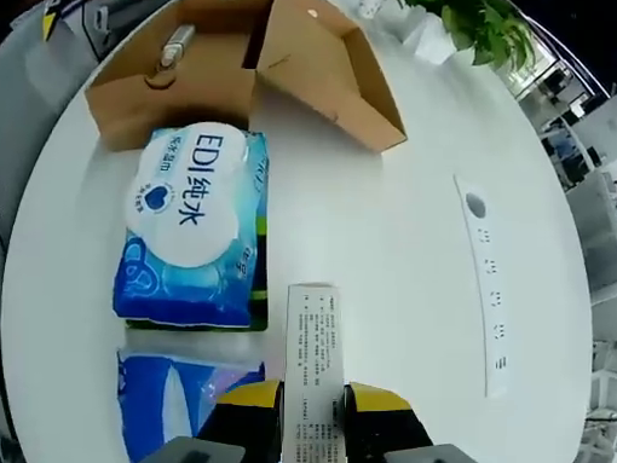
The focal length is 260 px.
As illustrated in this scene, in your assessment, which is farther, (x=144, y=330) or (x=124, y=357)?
(x=144, y=330)

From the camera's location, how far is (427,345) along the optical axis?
0.678 feet

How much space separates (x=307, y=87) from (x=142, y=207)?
144mm

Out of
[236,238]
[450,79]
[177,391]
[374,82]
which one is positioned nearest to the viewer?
[177,391]

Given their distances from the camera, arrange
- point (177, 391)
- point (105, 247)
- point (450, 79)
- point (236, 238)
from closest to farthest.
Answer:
1. point (177, 391)
2. point (236, 238)
3. point (105, 247)
4. point (450, 79)

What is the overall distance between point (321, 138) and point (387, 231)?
0.123 meters

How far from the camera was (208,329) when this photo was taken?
16.7 cm

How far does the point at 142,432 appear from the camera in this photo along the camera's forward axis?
0.086 metres

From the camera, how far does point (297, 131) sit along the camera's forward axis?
0.863 ft

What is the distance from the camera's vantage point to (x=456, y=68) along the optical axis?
21.01 inches

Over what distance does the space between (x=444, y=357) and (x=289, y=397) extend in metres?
0.193

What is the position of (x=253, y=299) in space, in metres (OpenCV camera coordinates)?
(-0.040, 0.049, 0.178)

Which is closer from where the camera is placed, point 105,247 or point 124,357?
point 124,357

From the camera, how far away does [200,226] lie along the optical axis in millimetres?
129

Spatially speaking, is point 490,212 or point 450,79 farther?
point 450,79

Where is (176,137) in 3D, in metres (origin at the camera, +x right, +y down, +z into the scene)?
(-0.091, -0.068, 0.152)

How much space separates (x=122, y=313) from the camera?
0.126m

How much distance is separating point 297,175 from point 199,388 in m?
0.195

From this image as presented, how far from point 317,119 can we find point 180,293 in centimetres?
23.8

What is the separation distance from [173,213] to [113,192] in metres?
0.133

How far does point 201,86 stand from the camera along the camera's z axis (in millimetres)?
163

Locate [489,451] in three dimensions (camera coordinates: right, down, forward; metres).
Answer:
(0.235, 0.272, 0.169)

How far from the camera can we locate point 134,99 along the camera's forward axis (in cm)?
15.5
